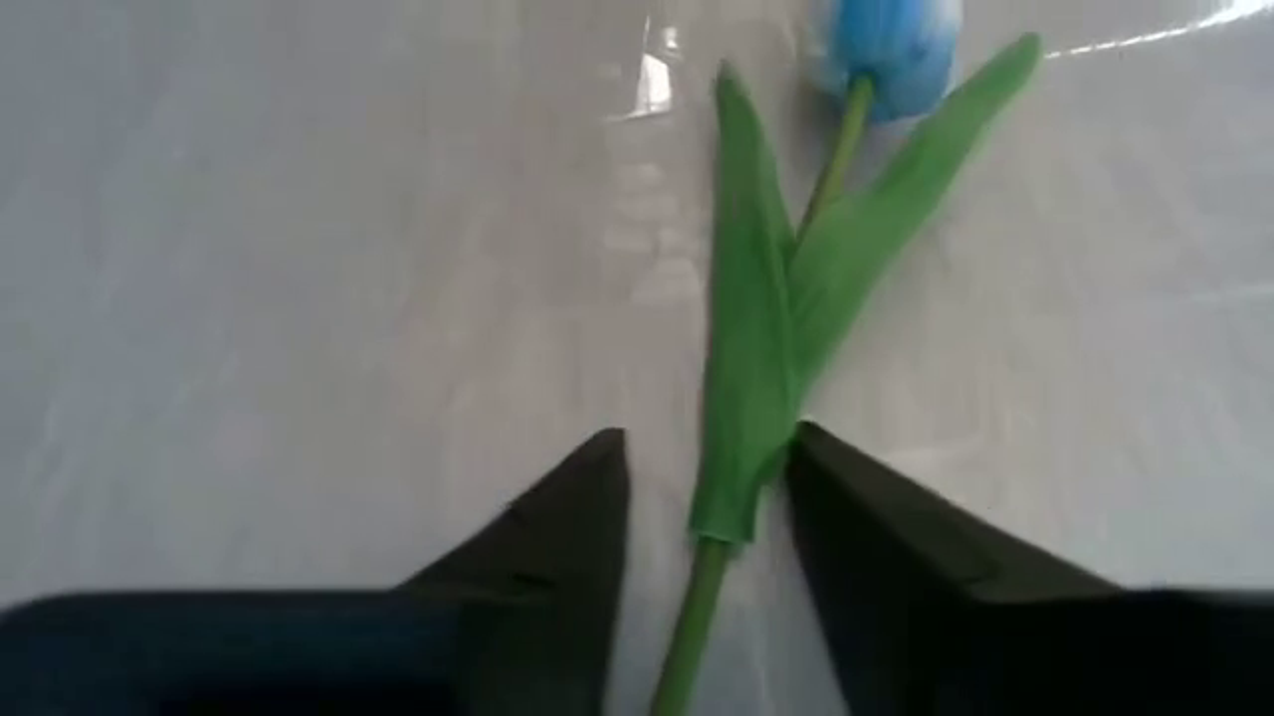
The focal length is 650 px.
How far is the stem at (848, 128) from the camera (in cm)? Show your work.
True size: about 2.7 cm
Edge pixels: (819, 211), (867, 76)
Apparent size = sqrt((867 - 819)^2 + (211 - 76)^2) = 143 px
Depth = focal length * true size / apparent size = 650 * 2.7 / 143 = 12.3 cm
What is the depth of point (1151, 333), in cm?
10.6
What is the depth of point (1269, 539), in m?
0.094
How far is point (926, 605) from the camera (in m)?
0.062
